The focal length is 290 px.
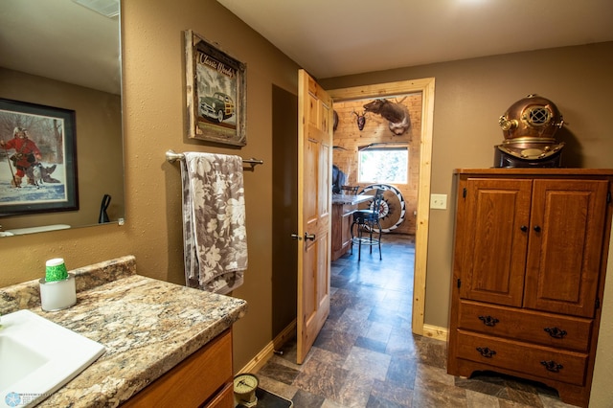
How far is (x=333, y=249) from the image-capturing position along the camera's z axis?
177 inches

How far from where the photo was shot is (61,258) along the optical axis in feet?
3.07

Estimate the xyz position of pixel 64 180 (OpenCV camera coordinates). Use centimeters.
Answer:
(-78, -8, 92)

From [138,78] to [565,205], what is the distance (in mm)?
2285

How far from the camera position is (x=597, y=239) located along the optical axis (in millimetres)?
1620

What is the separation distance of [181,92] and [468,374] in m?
2.43

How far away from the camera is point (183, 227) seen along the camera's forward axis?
1312 millimetres

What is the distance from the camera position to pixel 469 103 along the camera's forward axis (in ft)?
7.22

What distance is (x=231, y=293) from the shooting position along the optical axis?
1718 millimetres

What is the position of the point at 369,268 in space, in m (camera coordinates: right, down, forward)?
(0.93, 0.96, 4.23)

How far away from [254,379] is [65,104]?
1549 mm

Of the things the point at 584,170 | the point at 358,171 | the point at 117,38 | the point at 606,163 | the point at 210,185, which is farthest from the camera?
the point at 358,171

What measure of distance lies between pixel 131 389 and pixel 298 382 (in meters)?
1.56

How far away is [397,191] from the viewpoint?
6.33 m

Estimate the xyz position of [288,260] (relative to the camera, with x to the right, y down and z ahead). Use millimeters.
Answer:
(-147, 466, 2381)

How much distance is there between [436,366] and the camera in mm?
2061

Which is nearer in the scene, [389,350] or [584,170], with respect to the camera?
[584,170]

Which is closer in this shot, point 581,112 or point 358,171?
point 581,112

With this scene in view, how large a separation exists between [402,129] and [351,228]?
2510 millimetres

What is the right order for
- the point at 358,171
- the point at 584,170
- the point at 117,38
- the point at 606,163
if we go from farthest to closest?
the point at 358,171, the point at 606,163, the point at 584,170, the point at 117,38

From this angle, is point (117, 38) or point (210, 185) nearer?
point (117, 38)

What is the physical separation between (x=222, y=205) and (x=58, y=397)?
96cm

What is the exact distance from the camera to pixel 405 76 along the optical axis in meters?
2.37
